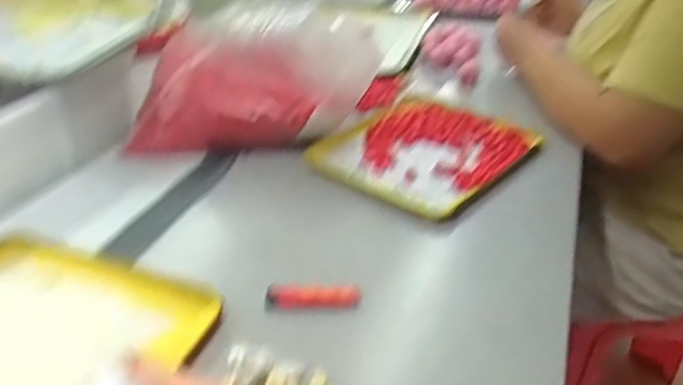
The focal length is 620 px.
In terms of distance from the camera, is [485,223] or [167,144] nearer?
[167,144]

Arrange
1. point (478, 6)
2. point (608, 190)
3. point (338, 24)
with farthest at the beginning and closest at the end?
point (478, 6)
point (608, 190)
point (338, 24)

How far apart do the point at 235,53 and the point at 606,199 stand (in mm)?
547

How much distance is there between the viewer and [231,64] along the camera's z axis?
72.0 cm

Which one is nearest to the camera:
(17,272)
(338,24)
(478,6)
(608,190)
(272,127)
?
(17,272)

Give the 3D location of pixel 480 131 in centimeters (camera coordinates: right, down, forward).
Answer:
(17.6, -7.7, 78.9)

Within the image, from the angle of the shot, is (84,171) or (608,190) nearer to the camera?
(84,171)

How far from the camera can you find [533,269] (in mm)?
890

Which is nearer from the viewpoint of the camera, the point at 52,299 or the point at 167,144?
the point at 52,299

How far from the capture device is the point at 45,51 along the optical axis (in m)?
0.735

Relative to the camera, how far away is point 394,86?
90.0 centimetres

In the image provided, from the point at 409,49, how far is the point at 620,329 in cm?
60.7

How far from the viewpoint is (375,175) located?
2.284ft

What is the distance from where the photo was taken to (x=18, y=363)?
21.60 inches

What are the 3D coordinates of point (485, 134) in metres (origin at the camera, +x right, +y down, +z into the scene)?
(0.182, -0.073, 0.783)

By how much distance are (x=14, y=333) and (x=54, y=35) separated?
1.323 feet

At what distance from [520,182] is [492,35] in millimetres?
265

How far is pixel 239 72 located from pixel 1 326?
0.358 meters

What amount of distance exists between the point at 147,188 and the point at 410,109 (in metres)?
0.347

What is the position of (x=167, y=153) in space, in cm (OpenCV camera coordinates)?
(-20.5, -4.6, 73.7)

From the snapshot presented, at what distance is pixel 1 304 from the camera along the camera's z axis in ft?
1.793

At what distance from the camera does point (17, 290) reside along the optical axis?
1.817 ft

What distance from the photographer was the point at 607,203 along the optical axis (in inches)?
34.54
